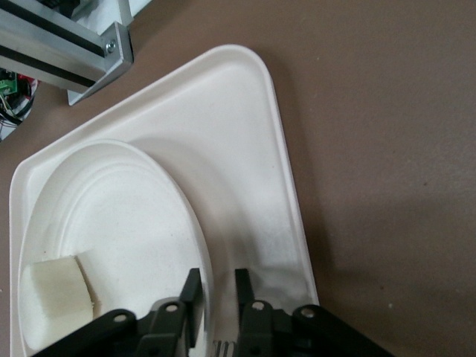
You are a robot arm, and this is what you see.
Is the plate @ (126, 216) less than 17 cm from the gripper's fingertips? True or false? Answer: True
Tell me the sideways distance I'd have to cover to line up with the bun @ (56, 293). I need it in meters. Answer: Left 0.124 m
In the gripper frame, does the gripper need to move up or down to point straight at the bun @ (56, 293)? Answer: Down
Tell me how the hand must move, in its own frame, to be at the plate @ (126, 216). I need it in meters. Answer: Left 0.074 m; up 0.026 m; forward 0.056 m
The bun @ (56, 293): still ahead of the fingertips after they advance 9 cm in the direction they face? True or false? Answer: False
